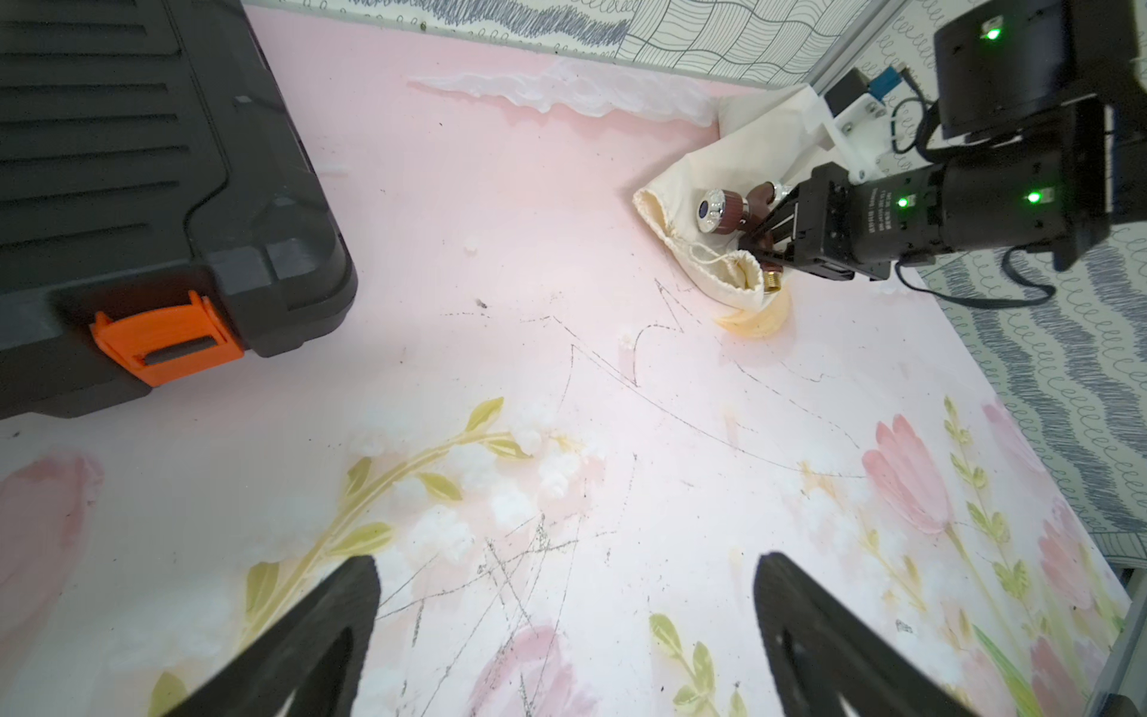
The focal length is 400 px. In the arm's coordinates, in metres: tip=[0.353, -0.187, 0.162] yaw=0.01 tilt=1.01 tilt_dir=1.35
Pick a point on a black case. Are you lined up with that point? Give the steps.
Black case: pixel (156, 156)
Spot straight below the gripper: (475, 582)
Offset right in the picture ≈ -0.160 m
Offset up in the picture ≈ 0.145 m
Picture right, in the arm's axes = (cos(yaw), sin(yaw)) = (cos(0.01), sin(0.01)) = (1.000, 0.010)
Picture up, in the arm's axes = (-sin(yaw), cos(yaw)) = (-0.010, 1.000)
Move = offset right × picture right + offset up × picture up = -0.160 × (1.000, 0.010) + 0.145 × (-0.010, 1.000) = (-0.161, 0.143) m
New position = tip + move = (0.353, -0.187) + (-0.161, 0.143) = (0.192, -0.044) m
Length of the move = √((-0.161)² + 0.143²) = 0.215 m
Lined up (within 0.02 m)? 0.215 ≥ 0.02, so no
